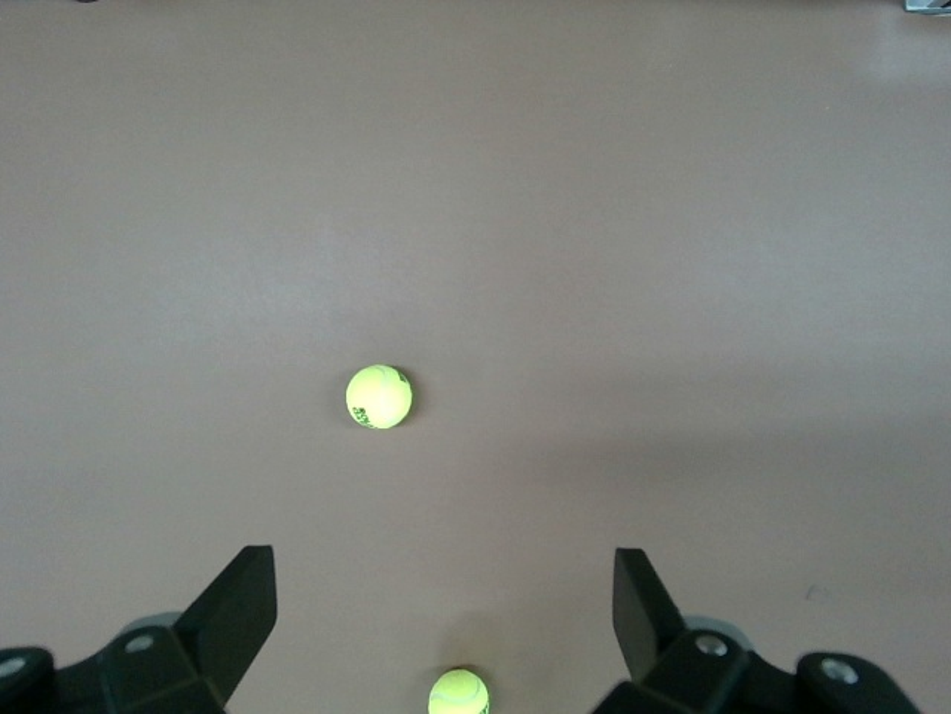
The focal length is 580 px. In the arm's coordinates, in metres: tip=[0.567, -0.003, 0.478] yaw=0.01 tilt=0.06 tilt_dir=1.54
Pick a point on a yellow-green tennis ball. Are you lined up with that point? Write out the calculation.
Yellow-green tennis ball: at (378, 393)
Going straight down, the gripper lands at: (471, 407)
Offset right in the picture ≈ -0.094 m
Offset up in the picture ≈ 0.023 m
Picture right, in the arm's axes = (cos(yaw), sin(yaw)) = (cos(0.01), sin(0.01)) = (1.000, 0.010)
Picture up, in the arm's axes = (-sin(yaw), cos(yaw)) = (-0.010, 1.000)
Move = offset right × picture right + offset up × picture up = -0.094 × (1.000, 0.010) + 0.023 × (-0.010, 1.000) = (-0.094, 0.022) m
New position = tip + move = (0.567, -0.003) + (-0.094, 0.022) = (0.473, 0.019) m
Distance to move = √((-0.094)² + 0.022²) = 0.097 m
Lined up (within 0.02 m)? 0.097 ≥ 0.02, so no
